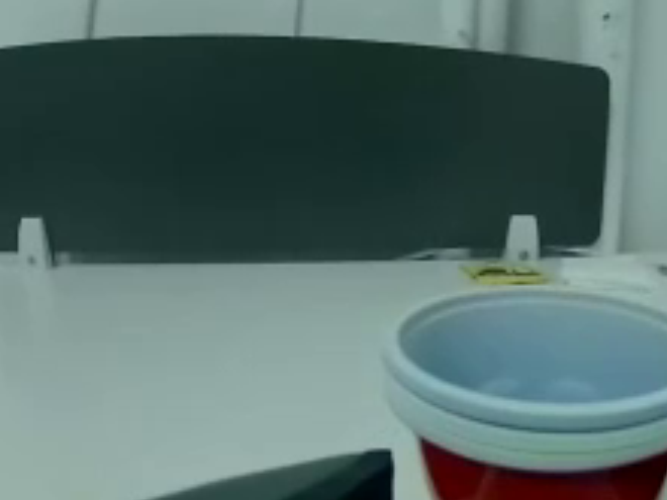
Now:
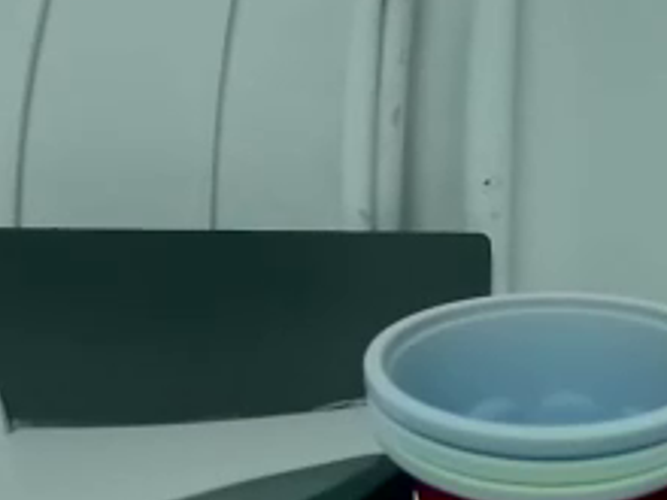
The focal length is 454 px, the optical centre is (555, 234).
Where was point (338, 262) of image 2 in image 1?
[432, 82]
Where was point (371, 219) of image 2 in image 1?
[473, 40]
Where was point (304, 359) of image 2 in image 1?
[386, 203]
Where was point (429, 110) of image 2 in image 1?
out of view
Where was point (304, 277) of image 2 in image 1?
[393, 96]
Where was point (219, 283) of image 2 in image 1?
[295, 99]
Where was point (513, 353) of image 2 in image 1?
moved
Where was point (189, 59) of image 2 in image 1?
out of view
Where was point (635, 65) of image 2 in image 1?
out of view
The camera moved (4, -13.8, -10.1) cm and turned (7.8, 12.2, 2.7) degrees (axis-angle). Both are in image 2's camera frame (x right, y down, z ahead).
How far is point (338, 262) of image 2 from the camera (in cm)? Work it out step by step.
In image 1: (432, 82)
Lens distortion: too large to triangulate
Estimated depth ≈ 58.2 cm
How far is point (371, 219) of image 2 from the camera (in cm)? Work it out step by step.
In image 1: (473, 40)
Lens distortion: too large to triangulate
Estimated depth ≈ 64.6 cm
